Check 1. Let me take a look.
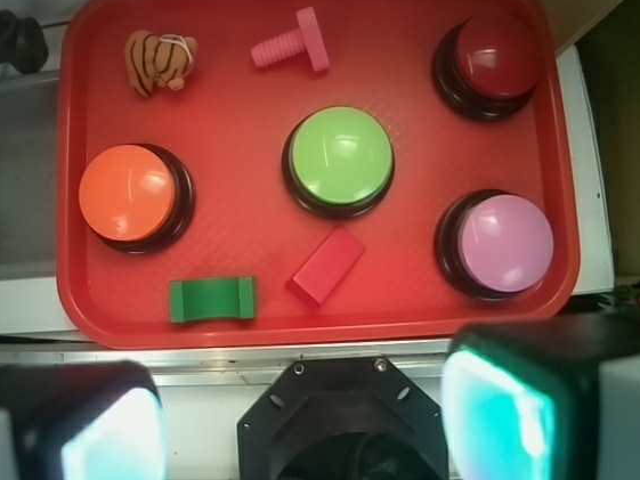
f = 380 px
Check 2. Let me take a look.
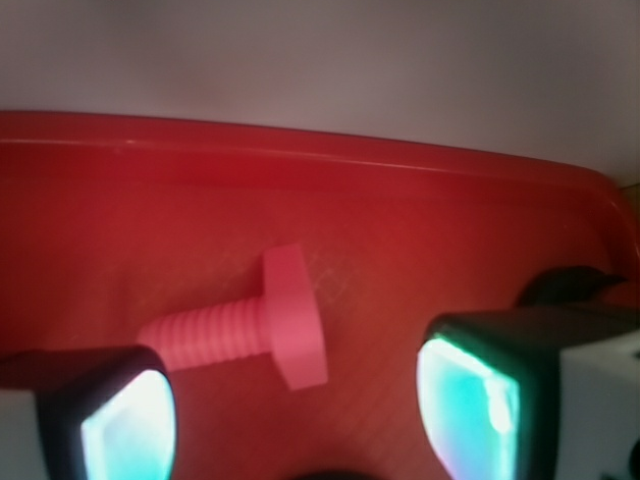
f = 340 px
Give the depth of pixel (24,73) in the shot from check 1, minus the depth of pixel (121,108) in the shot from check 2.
20 centimetres
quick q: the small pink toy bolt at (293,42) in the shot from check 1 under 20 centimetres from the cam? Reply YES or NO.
NO
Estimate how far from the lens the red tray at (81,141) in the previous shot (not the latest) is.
approximately 29 centimetres
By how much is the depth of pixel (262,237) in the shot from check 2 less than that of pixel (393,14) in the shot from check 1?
19 centimetres
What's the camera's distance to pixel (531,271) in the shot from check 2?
approximately 16 centimetres
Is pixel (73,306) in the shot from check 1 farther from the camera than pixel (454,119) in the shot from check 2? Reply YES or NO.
YES
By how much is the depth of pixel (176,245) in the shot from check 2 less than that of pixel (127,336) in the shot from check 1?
16 centimetres
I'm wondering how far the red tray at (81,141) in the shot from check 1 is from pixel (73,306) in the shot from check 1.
approximately 13 centimetres
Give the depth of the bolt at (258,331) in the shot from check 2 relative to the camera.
approximately 10 centimetres
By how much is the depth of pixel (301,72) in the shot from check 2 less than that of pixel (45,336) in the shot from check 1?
19 centimetres
